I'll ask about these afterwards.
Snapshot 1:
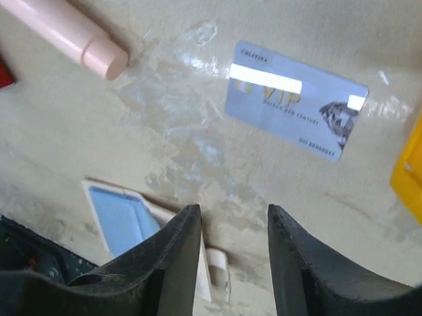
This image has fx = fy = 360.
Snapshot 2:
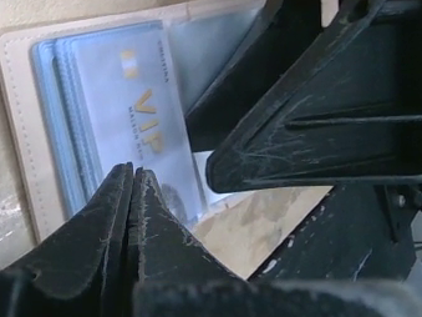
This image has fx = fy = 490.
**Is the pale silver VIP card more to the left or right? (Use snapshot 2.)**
left

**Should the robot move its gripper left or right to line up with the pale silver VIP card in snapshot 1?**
right

